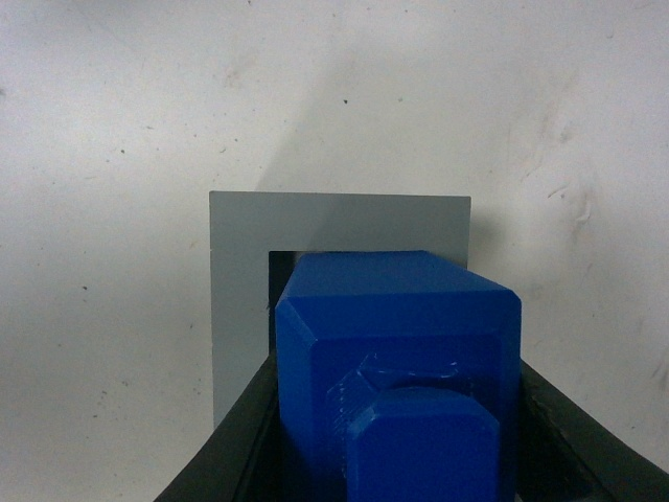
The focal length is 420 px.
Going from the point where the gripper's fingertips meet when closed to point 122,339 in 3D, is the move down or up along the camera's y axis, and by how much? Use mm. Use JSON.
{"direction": "down", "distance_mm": 23}

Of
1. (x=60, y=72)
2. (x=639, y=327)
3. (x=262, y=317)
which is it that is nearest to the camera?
(x=262, y=317)

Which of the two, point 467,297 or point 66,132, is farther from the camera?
point 66,132

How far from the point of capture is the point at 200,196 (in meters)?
0.22

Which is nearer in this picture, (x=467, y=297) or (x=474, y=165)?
(x=467, y=297)

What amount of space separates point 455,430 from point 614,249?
223 mm

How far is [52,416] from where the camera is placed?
227 mm

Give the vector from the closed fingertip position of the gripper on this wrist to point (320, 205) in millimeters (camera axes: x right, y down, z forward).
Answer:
(-13, -40, 42)

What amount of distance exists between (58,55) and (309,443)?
234 mm

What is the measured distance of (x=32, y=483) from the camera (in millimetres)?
230

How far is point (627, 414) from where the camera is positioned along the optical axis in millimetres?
243

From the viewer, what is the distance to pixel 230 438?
0.07 meters

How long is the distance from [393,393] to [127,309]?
0.20m

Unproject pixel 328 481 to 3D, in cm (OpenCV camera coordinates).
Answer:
(-0.1, 3.9, 7.1)

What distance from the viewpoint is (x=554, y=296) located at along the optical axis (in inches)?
9.23

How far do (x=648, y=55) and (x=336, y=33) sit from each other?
0.17 metres

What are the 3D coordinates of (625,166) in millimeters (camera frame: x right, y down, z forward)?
(162, -50, 229)

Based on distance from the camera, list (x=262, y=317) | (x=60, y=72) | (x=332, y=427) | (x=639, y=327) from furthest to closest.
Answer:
(x=639, y=327) → (x=60, y=72) → (x=262, y=317) → (x=332, y=427)

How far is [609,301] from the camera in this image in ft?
0.78

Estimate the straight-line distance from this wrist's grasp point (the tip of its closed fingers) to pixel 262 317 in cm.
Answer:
5.7

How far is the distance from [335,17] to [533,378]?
200 mm

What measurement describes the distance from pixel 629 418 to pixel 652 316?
0.204ft

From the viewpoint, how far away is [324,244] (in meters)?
0.14

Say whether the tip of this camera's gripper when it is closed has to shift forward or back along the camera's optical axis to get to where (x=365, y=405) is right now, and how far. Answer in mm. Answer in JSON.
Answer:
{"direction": "back", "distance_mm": 29}

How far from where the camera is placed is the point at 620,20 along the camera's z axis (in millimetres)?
221

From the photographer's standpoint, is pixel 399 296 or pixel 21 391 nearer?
pixel 399 296

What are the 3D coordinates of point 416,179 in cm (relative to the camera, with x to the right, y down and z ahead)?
(4.3, -4.1, 22.2)
